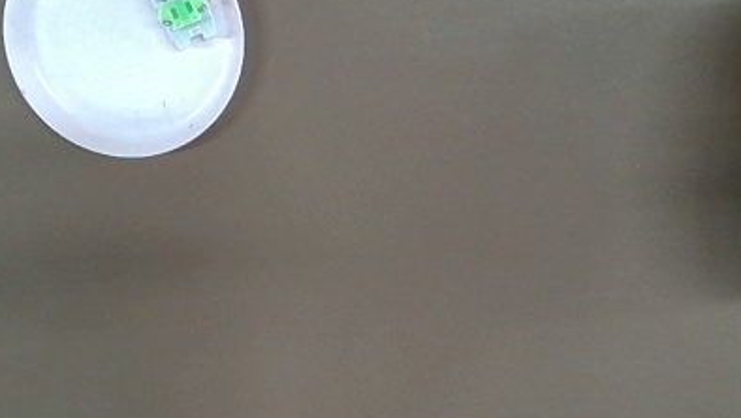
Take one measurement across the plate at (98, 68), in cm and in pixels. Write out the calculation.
Physical size ≈ 18.5 cm
Edge pixels: (4, 35), (243, 35)
Size in pixels = 243 - 4 = 239 px
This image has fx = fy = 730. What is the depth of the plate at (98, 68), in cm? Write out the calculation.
Distance from the camera = focal length · physical size / size in pixels = 730 · 18.5 / 239 = 56.5 cm
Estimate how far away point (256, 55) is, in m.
0.574
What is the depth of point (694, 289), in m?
0.619
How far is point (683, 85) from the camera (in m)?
0.572
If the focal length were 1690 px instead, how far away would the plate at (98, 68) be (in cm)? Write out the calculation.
Distance from the camera = focal length · physical size / size in pixels = 1690 · 18.5 / 239 = 130.8 cm
